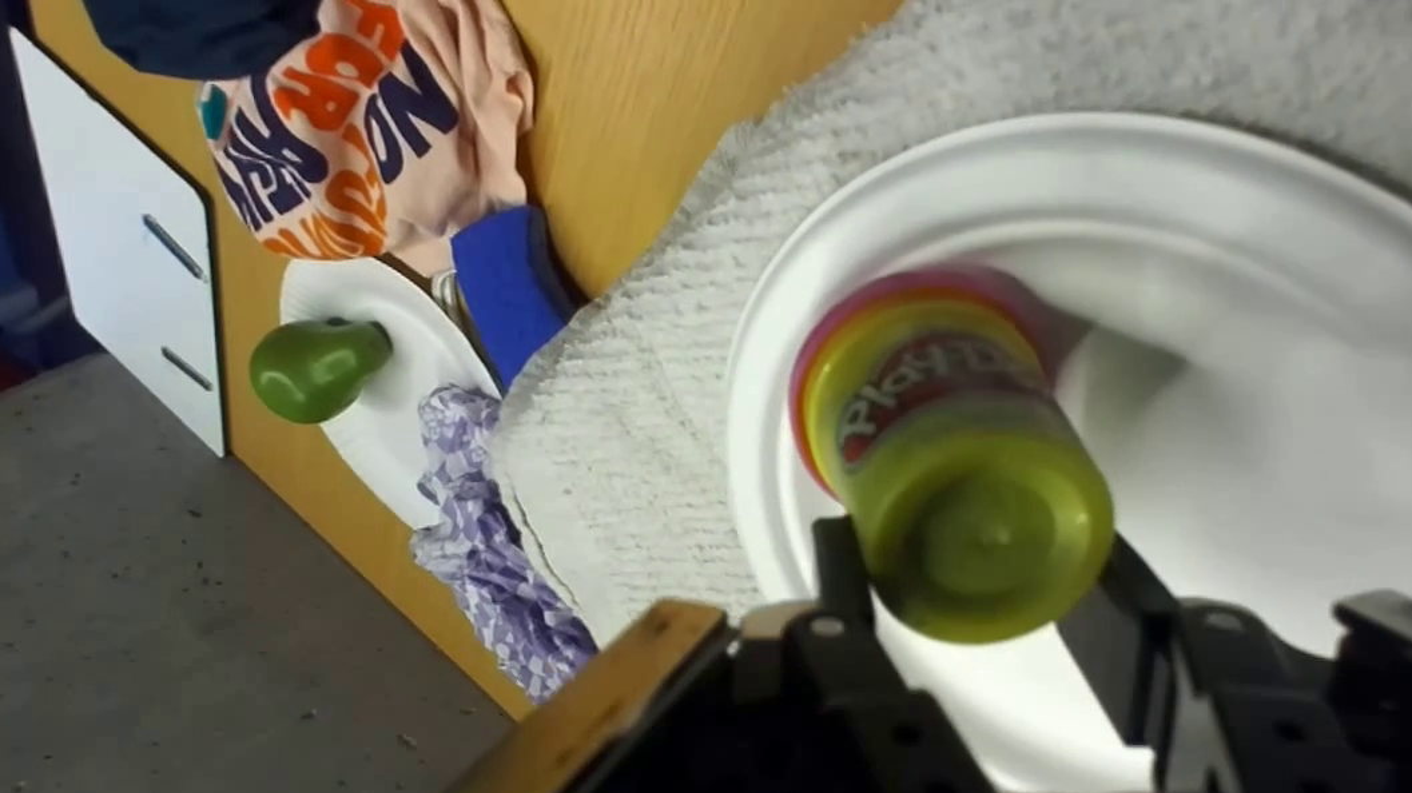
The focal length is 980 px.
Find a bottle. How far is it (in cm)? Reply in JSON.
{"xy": [955, 447], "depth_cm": 13.7}
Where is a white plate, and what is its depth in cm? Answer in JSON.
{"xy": [1361, 507], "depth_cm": 16.8}
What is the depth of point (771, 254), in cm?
20.4
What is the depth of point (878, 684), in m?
0.111
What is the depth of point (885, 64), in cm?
17.5
